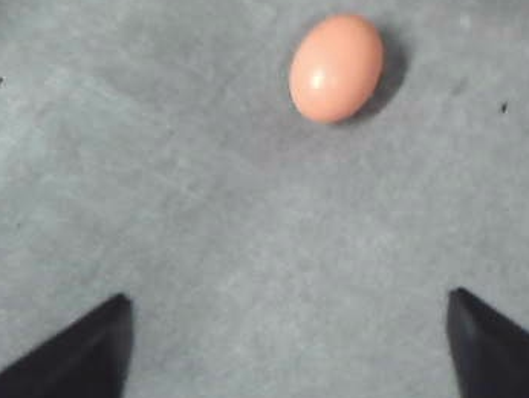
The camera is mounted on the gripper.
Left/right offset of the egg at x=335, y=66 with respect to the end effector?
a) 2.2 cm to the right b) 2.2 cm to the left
a)
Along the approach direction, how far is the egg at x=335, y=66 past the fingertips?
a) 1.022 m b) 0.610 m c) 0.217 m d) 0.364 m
c)
